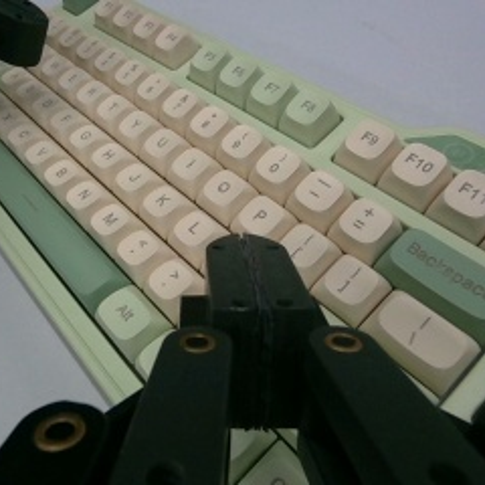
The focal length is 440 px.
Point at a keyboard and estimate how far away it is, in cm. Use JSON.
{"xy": [142, 146], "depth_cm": 18.9}
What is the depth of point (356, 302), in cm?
12.9
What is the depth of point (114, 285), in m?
0.15
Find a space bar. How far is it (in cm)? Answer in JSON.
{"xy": [85, 269], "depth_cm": 15.8}
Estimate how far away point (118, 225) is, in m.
0.16
